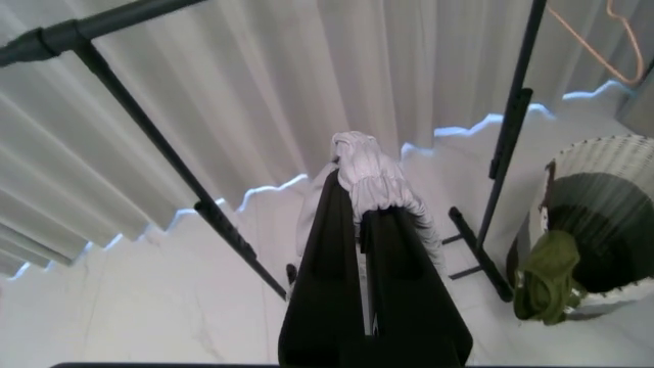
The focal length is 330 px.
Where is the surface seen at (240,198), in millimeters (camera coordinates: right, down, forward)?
(-421, 66, 1640)

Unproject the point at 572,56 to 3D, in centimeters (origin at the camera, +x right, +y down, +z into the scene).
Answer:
(102.2, -53.3, 135.4)

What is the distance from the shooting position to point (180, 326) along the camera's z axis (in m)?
1.34

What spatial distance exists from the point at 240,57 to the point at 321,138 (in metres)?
0.51

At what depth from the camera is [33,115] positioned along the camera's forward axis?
1.11m

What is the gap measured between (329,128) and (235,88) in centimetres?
44.0

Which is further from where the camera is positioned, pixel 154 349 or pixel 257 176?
pixel 257 176

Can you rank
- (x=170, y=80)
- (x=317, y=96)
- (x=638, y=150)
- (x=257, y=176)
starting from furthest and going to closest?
(x=257, y=176) > (x=317, y=96) > (x=170, y=80) > (x=638, y=150)

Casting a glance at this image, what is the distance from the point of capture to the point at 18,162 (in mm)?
1215

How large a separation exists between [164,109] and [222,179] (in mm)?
418

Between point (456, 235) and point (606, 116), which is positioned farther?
point (606, 116)

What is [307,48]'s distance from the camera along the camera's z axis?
116.6 cm

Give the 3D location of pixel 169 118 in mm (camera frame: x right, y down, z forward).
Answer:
(-583, -251, 1224)

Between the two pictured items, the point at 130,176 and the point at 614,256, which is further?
the point at 130,176

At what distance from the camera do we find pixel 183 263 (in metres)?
1.52

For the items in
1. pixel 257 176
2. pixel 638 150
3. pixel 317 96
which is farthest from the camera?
pixel 257 176

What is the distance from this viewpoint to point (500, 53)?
1335mm

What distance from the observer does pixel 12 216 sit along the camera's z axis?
1403 millimetres

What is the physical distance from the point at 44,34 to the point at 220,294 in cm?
118.9

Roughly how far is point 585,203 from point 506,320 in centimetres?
47.3

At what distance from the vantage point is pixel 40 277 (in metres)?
1.64

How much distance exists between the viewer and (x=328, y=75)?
4.123 feet

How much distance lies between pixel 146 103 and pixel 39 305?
3.914ft
